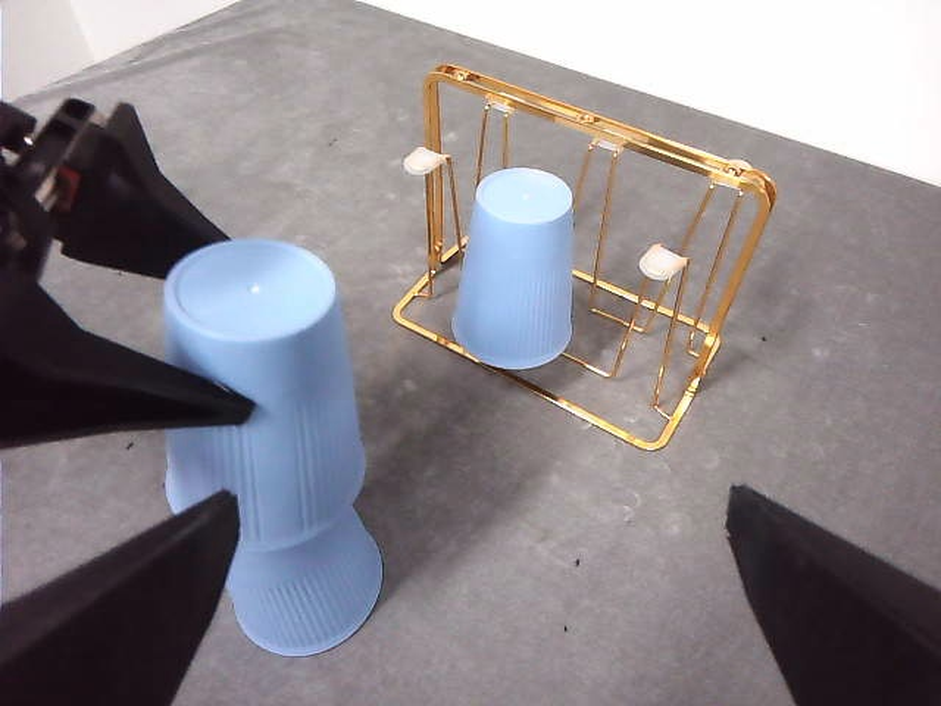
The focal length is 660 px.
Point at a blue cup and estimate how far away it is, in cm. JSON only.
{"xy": [510, 322], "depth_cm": 41.1}
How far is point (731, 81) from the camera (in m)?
0.70
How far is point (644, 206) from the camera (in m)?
0.62
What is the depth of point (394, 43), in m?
0.83
